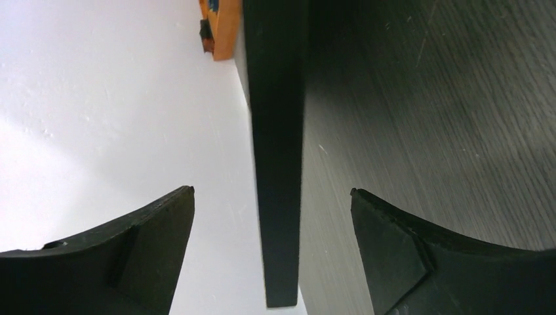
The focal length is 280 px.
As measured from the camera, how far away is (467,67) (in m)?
0.17

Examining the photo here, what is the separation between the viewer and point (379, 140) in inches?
10.48

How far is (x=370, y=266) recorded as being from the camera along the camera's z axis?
119 millimetres

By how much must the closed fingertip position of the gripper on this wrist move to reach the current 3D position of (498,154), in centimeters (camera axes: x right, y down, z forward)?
(13.4, -2.1, 1.8)

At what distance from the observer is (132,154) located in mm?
668

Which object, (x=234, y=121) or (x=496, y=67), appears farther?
(x=234, y=121)

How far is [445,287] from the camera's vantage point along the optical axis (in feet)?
0.22

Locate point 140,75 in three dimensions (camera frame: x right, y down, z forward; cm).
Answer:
(-34.9, -21.4, 71.6)

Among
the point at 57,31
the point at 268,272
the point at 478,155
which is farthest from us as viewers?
the point at 57,31

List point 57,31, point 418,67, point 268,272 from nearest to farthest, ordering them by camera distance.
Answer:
point 268,272, point 418,67, point 57,31

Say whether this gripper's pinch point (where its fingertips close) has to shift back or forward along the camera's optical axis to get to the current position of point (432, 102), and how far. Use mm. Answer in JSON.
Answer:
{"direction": "forward", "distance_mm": 52}

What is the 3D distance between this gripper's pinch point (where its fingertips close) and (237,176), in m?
0.57

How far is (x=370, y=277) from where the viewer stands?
121 mm

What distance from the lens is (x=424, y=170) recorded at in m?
0.22

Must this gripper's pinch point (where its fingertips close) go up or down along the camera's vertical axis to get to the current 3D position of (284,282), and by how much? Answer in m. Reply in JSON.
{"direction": "down", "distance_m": 0.049}

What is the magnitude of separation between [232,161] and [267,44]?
641 millimetres

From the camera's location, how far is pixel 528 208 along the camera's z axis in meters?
0.16

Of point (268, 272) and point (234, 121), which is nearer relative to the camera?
point (268, 272)

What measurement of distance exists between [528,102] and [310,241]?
411 millimetres

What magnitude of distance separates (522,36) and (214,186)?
632 mm

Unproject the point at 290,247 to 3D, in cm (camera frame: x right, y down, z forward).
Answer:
(0.6, 4.3, 13.9)

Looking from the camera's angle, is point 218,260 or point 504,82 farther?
point 218,260

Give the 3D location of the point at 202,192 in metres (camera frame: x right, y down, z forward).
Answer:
(-0.181, 0.080, 0.686)

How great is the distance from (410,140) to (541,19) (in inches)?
4.31

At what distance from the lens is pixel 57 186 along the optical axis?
0.62 m

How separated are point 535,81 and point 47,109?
83.5 centimetres

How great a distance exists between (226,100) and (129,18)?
337mm
